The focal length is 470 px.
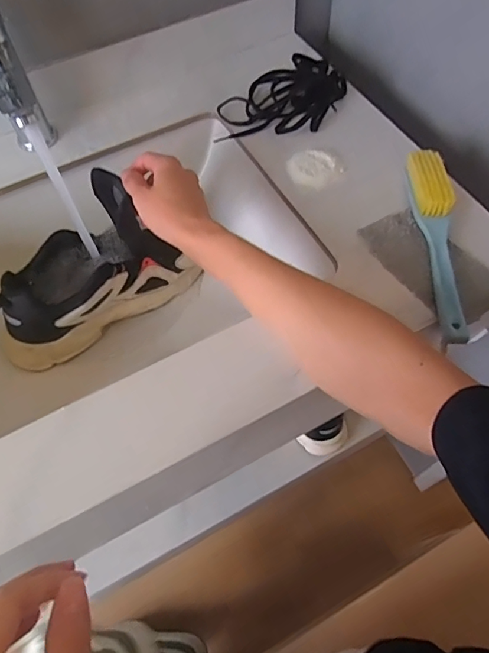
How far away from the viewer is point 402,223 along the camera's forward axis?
50.9 centimetres

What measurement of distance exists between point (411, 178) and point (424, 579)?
0.49 metres

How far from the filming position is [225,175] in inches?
24.57

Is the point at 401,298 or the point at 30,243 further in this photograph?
the point at 30,243

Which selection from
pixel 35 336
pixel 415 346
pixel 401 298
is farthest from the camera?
pixel 35 336

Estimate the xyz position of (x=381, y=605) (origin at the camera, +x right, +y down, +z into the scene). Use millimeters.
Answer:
(176, 356, 604)

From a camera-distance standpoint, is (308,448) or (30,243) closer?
(30,243)

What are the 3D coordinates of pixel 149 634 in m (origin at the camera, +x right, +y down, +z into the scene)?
(-0.146, 0.472, 0.725)

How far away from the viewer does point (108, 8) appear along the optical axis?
23.43 inches

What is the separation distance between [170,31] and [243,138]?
0.16 metres

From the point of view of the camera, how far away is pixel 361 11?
2.111 feet

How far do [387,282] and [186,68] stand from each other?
1.270 feet

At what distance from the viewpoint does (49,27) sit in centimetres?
60.0

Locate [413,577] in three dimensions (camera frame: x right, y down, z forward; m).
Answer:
(0.219, 0.326, 0.614)

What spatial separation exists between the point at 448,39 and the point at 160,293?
46.2 centimetres

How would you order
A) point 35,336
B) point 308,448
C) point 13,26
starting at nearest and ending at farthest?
point 35,336 → point 13,26 → point 308,448

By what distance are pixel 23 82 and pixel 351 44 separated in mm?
469

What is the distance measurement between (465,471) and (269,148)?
16.75 inches

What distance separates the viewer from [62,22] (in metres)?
0.60

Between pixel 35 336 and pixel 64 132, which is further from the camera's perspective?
pixel 64 132

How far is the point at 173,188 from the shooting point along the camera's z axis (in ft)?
1.52

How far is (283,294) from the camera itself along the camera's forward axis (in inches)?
16.27

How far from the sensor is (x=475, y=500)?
0.29 m
